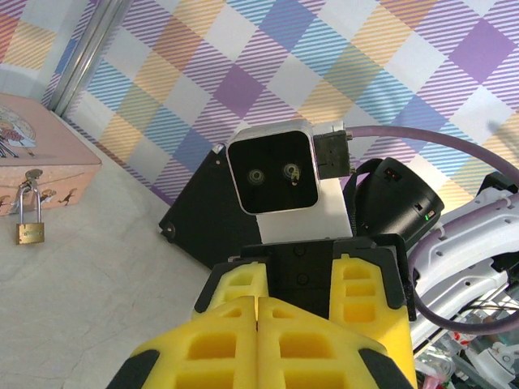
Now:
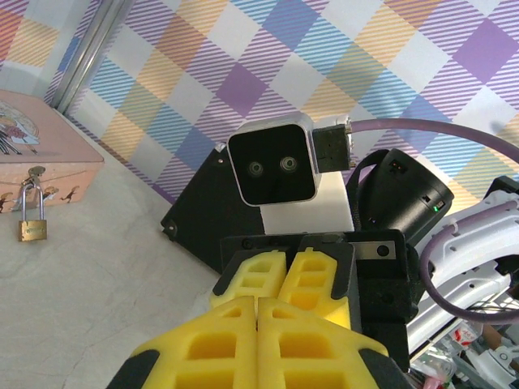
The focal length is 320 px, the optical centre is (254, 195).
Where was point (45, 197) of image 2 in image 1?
[42, 200]
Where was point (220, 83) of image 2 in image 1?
[218, 84]
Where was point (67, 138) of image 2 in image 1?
[65, 141]
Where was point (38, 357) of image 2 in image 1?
[36, 360]
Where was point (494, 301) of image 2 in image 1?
[492, 299]
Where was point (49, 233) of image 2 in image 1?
[47, 236]
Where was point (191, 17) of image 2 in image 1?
[188, 19]
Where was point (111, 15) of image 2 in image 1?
[108, 18]
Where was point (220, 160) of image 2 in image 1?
[218, 162]
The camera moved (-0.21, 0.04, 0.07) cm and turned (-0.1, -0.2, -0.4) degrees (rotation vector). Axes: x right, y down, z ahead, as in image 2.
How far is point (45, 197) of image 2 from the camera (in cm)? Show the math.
Match in image 1: (42, 200)
Lens distortion: small
With the camera's turn undone = (42, 200) rotated by (0.1, 0.2, 0.4) degrees = (44, 198)
Shift in x = 44 - 45 = -1 px, too small to triangulate
Estimated depth ≈ 45.4 cm
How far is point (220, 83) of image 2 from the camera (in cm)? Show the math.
Match in image 1: (218, 84)
Lens distortion: small
With the camera's turn undone = (218, 84) rotated by (0.1, 0.2, 0.4) degrees = (220, 83)
Shift in x = 220 - 220 = 0 px, too small to triangulate
Estimated depth ≈ 72.2 cm
